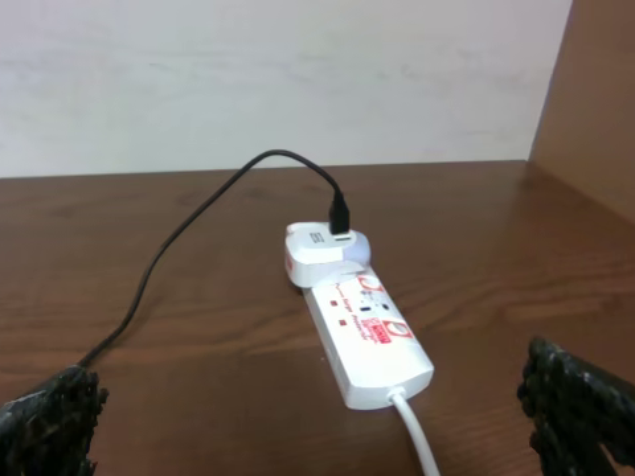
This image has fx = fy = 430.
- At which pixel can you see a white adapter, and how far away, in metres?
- (318, 251), 0.343 m
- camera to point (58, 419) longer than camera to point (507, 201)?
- No.
